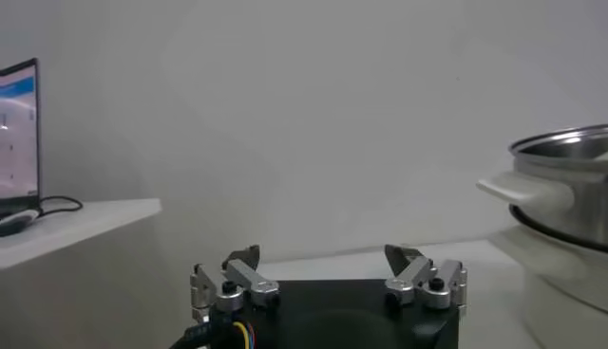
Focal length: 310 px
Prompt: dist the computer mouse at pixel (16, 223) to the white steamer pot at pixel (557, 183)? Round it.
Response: 57 centimeters

